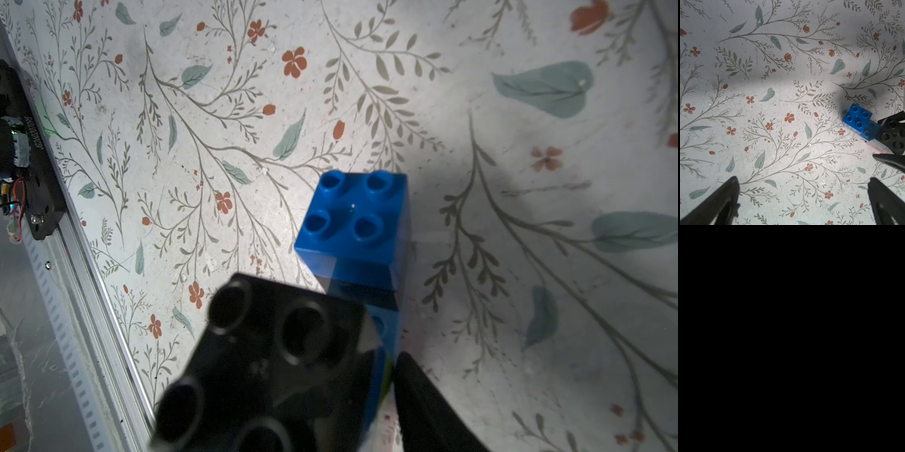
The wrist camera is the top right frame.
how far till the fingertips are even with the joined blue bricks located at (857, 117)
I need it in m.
The joined blue bricks located at (857, 117): 0.100 m.
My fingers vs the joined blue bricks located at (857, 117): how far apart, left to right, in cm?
7.4 cm to the right.
